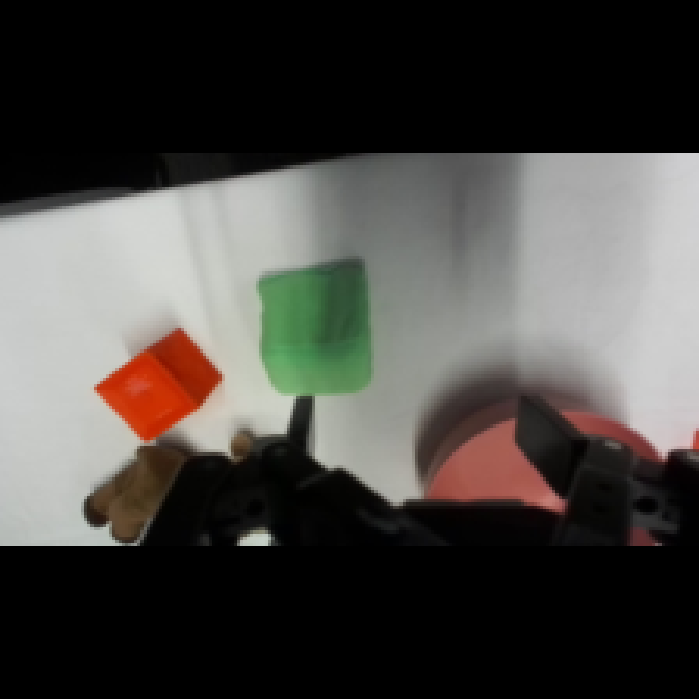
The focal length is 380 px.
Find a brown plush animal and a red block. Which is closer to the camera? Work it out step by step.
Brown plush animal: pixel (138, 491), depth ≈ 30.6 cm
Red block: pixel (170, 379), depth ≈ 26.7 cm
Compare the depths: 26.7 < 30.6
Closer to the camera: red block
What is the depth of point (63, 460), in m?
0.359
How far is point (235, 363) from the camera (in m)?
0.315
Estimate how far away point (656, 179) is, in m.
0.252
